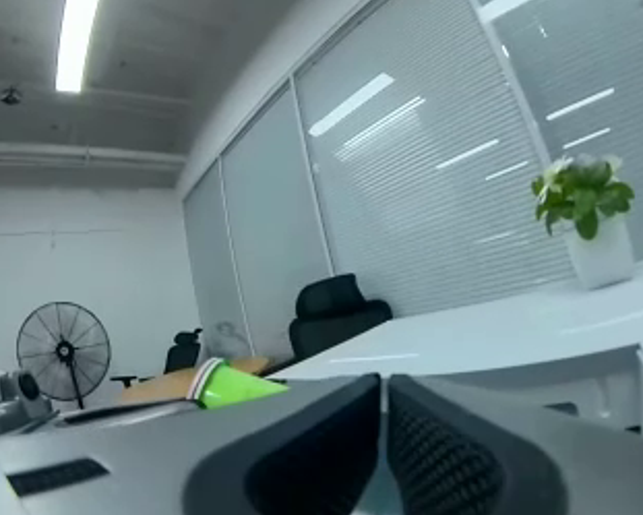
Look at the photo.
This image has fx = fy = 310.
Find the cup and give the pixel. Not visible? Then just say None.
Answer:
[226, 387]
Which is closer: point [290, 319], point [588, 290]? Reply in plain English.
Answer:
Measured from the camera, the closer of point [290, 319] and point [588, 290] is point [588, 290].
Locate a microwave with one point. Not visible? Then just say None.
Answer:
None
